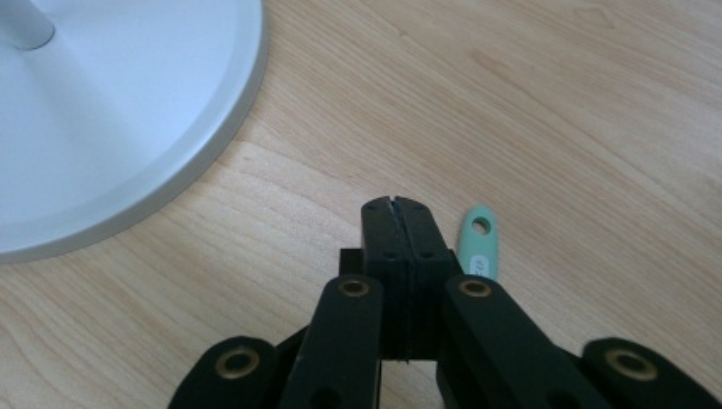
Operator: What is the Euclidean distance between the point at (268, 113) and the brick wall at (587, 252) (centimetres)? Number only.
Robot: Not in frame
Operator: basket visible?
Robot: No
